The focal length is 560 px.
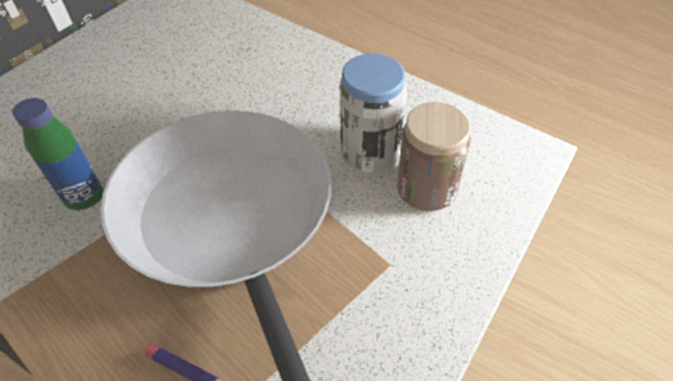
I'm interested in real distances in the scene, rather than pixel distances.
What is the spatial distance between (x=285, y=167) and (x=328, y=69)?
0.20m

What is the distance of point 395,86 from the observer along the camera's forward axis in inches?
23.70

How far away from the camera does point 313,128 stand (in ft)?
2.47

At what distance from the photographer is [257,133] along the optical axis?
712mm

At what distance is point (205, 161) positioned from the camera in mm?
712

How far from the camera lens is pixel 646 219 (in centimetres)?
143.3

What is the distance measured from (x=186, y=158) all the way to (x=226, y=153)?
4.7cm

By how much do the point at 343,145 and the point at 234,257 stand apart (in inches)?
7.24

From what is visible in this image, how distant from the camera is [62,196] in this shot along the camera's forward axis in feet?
2.16

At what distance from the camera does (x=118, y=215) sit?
0.64 meters

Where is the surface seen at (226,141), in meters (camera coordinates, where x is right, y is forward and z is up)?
(-0.135, 0.719, 0.061)

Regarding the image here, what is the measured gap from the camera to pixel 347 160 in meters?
0.70

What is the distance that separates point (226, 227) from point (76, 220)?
16.6 cm

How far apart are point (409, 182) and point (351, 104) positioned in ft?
0.36

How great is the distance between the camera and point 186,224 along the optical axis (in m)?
0.66

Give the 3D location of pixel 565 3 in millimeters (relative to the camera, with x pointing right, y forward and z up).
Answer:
(883, 2046, 728)

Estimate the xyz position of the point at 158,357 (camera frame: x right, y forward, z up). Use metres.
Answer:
(-0.165, 0.556, -0.156)
